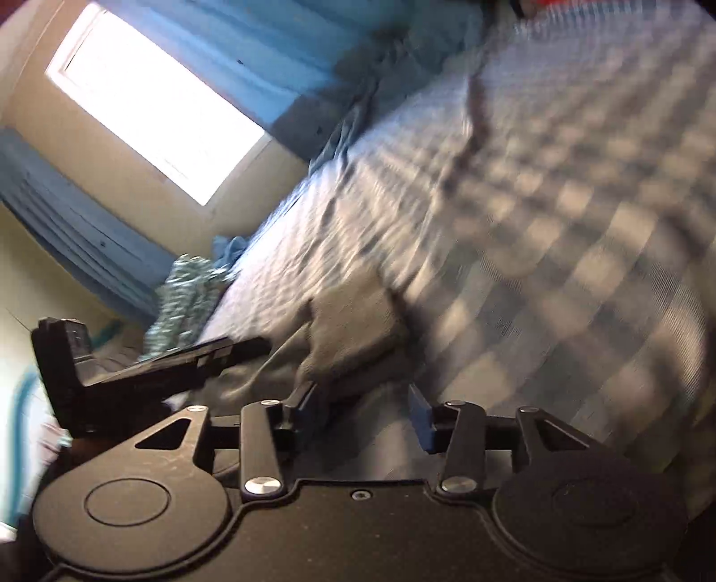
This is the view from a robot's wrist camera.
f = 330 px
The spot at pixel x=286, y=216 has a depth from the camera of 102.6 centimeters.
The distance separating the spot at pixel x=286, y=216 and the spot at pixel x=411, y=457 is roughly 98.8 centimeters.
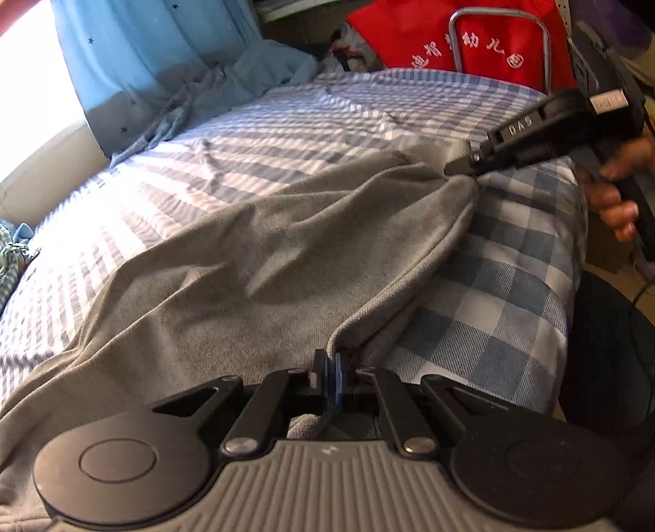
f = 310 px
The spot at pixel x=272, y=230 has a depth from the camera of 19.5 centimeters.
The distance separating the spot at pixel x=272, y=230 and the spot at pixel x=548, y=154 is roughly 21.7 centimeters.
